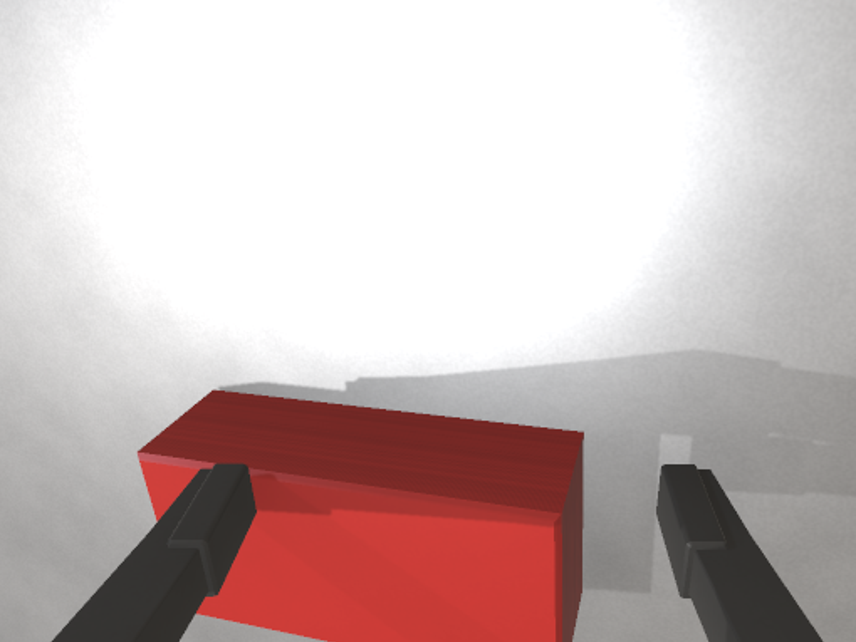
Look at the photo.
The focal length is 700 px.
Q1. Left of the end effector or right of it, where's the block at column 395, row 528?
A1. left

Q2. how far away is the block at column 395, row 528 from the camera in this shot
A2. 13.1 centimetres

Q3. What is the forward (approach-axis) distance from the jaw tips to point column 776, row 233?
A3. 0.5 centimetres

Q4. Give me the fingertip distance to point column 507, row 235.
A4. 5.0 centimetres

Q5. Point column 788, row 173, left of the hand or right of it?
A5. right

